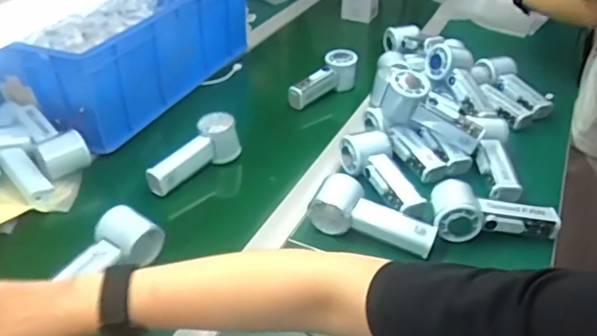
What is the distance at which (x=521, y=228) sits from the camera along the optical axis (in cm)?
65.8

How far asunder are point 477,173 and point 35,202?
61.6 centimetres

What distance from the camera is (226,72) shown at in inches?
41.31

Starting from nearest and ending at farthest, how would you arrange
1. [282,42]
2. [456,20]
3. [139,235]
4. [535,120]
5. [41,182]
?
[139,235] < [41,182] < [535,120] < [456,20] < [282,42]

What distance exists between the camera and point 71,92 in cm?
77.6

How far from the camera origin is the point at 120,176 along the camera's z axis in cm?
85.1

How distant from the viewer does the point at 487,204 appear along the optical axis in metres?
0.650

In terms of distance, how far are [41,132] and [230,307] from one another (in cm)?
52.1

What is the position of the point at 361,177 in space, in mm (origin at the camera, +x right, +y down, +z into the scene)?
(89, 13, 745)

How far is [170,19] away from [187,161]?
25.2 centimetres

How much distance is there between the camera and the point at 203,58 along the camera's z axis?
3.185 feet

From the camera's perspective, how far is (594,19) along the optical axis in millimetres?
1038

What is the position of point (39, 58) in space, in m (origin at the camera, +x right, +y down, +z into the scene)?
(-0.370, -0.157, 0.758)

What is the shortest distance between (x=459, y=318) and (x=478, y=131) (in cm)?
49.6

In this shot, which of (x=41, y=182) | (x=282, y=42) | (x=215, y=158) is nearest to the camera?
(x=41, y=182)

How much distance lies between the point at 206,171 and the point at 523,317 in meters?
0.584

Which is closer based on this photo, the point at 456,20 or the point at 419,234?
the point at 419,234

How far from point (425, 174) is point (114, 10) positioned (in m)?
0.729

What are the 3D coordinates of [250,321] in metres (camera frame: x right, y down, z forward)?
(-0.037, 0.120, 0.415)

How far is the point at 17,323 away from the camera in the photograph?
423mm

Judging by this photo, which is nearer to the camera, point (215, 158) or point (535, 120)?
point (215, 158)

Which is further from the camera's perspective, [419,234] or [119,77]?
[119,77]

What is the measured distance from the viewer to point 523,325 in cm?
29.2
